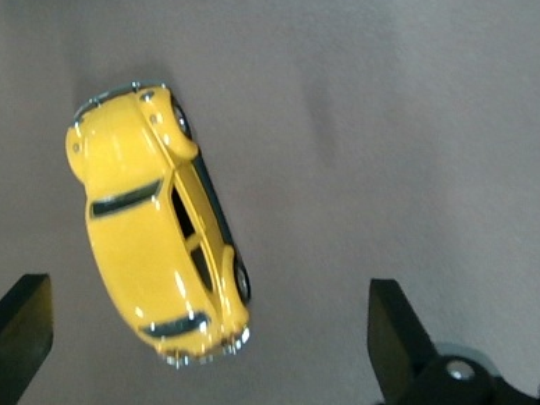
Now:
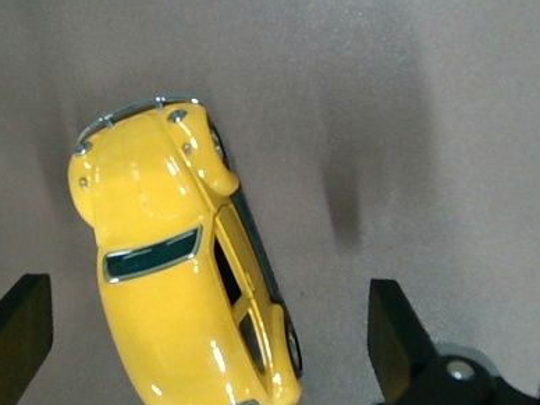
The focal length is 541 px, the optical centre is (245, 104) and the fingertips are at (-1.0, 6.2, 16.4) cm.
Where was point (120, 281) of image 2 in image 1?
[101, 218]
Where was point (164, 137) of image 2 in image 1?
[137, 112]
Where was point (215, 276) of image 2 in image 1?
[171, 215]
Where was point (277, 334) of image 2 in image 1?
[226, 266]
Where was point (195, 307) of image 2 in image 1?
[156, 236]
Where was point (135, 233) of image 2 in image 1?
[114, 184]
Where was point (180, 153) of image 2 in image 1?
[149, 125]
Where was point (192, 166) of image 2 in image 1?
[158, 134]
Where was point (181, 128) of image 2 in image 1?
[150, 106]
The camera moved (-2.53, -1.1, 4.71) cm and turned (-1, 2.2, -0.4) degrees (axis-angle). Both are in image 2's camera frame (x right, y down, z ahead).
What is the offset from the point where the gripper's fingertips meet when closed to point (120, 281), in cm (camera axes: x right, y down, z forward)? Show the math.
Same point in image 1: (101, 218)
Lens distortion: small
With the camera's turn undone = (101, 218) rotated by (1, -2.2, 0.4) degrees = (78, 208)
Disparity in y = 208 - 281 = -73 px
Pixels from centre = 208 - 104 = 104 px
Depth = (focal length * move down - pixels from centre * move ahead) / disparity = (541 * (-1.1) - 104 * 4.71) / (-73) = (-595.1 - 489.84) / (-73) = -1084.94 / (-73) = 14.9 cm
Right of the camera = (x - centre x) * depth / focal length = (120 - 245) * 14.9 / 541 = -3.4 cm
Down from the camera = (y - centre y) * depth / focal length = (281 - 104) * 14.9 / 541 = 4.9 cm
Offset = (right, down, depth) - fingertips = (-3.4, 4.9, 14.9) - (-1.0, 6.2, 16.4) = (-2.4, -1.3, -1.5) cm
Would closing now pinch that exact spot? maybe
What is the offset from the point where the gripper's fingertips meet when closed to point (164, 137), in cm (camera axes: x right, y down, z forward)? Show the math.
Same point in image 1: (137, 112)
Lens distortion: small
With the camera's turn undone = (137, 112) rotated by (1, -2.2, 0.4) degrees = (115, 102)
Disparity in x = 115 - 164 = -49 px
Pixels from centre = 115 - 245 = -130 px
Depth = (focal length * move right - pixels from centre * move ahead) / disparity = (541 * (-2.53) - (-130) * 4.71) / (-49) = (-1368.73 - (-612.3)) / (-49) = -756.43 / (-49) = 15.4 cm
Right of the camera = (x - centre x) * depth / focal length = (164 - 245) * 15.4 / 541 = -2.3 cm
Down from the camera = (y - centre y) * depth / focal length = (137 - 104) * 15.4 / 541 = 0.9 cm
Offset = (right, down, depth) - fingertips = (-2.3, 0.9, 15.4) - (-1.0, 6.2, 16.4) = (-1.3, -5.3, -1.0) cm
Would closing now pinch that exact spot? no
